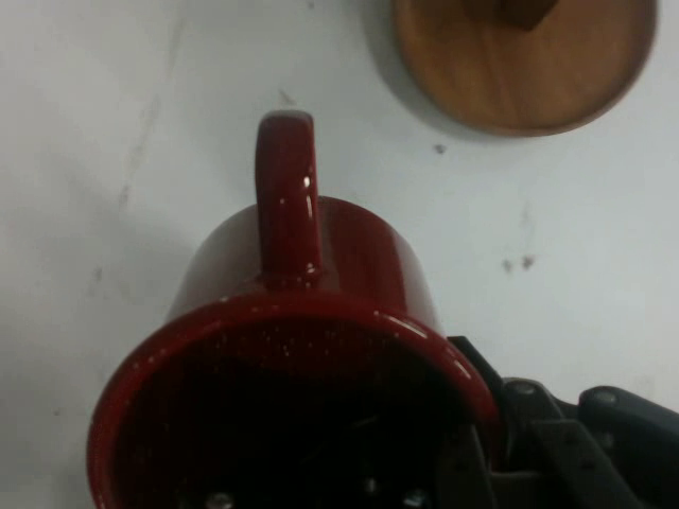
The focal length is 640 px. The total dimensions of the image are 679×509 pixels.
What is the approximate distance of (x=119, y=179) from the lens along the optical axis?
1.107 feet

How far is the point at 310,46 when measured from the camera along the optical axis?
13.73 inches

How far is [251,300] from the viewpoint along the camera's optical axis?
113mm

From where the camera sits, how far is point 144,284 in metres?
0.34

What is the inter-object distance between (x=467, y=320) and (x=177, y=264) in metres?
0.16

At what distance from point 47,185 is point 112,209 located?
0.04 m

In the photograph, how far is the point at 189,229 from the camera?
339 millimetres

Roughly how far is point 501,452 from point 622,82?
0.29 metres

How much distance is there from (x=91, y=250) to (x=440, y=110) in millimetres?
200

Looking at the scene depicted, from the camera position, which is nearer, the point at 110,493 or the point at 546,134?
the point at 110,493

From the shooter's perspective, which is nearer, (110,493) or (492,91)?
(110,493)

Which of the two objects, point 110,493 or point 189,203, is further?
point 189,203

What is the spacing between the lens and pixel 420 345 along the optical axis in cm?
12.0

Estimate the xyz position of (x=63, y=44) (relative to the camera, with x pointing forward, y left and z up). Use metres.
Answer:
(0.339, 0.145, 0.110)

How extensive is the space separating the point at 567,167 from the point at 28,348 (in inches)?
11.88

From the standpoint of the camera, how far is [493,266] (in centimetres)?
35.1

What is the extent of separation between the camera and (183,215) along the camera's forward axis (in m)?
0.34

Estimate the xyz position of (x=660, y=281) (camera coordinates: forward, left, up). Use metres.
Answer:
(0.358, -0.177, -0.015)

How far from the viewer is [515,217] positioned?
35.3cm

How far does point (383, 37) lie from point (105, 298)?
0.20 metres

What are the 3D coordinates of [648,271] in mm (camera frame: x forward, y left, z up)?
(358, -170, -10)
